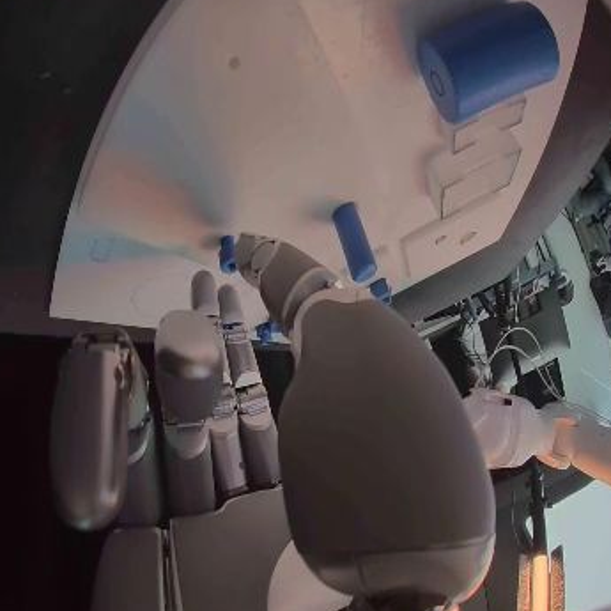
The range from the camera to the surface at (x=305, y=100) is 0.094 meters.
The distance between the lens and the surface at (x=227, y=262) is 0.126 meters.
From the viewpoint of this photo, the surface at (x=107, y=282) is 0.133 meters away.
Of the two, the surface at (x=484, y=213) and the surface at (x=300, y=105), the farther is the surface at (x=484, y=213).
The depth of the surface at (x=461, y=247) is 0.273 meters.
